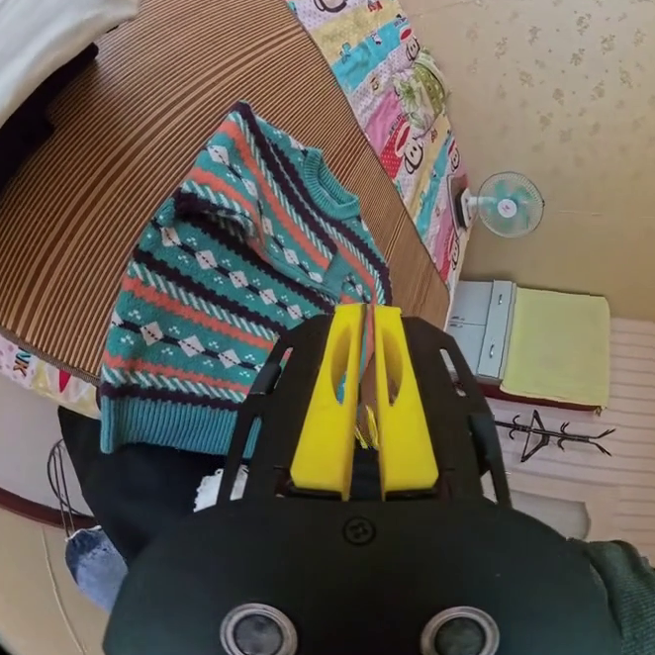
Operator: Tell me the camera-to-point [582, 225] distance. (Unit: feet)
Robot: 3.8ft
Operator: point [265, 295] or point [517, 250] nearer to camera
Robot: Point [265, 295]
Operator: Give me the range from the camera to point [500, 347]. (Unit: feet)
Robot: 6.2ft
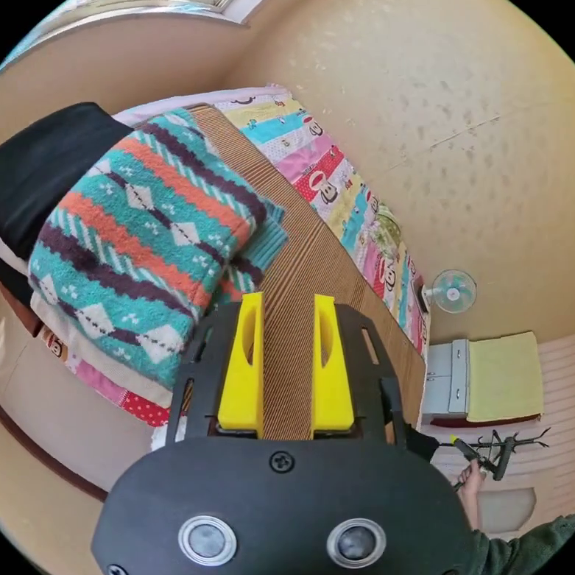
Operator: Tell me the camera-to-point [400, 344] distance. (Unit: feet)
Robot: 3.3ft
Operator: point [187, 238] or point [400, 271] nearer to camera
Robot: Point [187, 238]
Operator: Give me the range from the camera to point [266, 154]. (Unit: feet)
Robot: 2.3ft
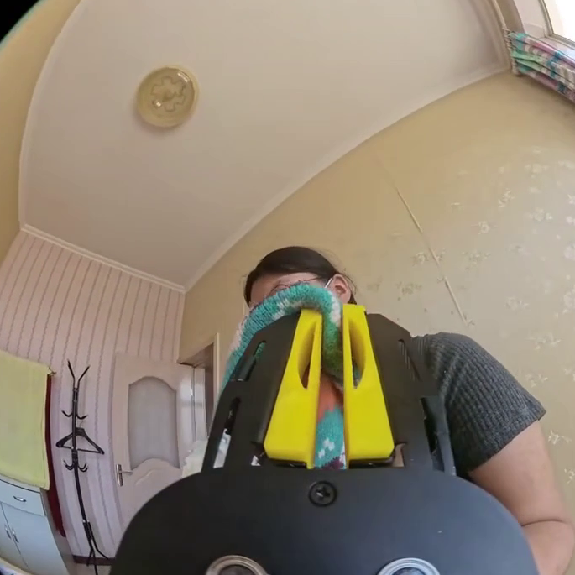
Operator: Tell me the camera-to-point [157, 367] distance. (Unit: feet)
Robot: 7.4ft
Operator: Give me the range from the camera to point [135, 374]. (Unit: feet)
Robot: 6.7ft
